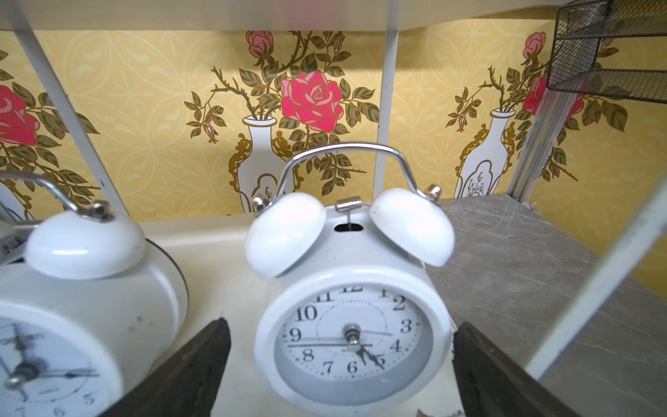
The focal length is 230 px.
Question: Please report the distance between the lens and the round white twin-bell alarm clock at (353, 337). In inches, please. Return JSON.
Answer: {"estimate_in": 3.6}

Question: Work out how far left or right the round white twin-bell alarm clock at (353, 337) is from the claw. In inches, please. Return JSON. Count right as positive.
Answer: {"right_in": 0.3}

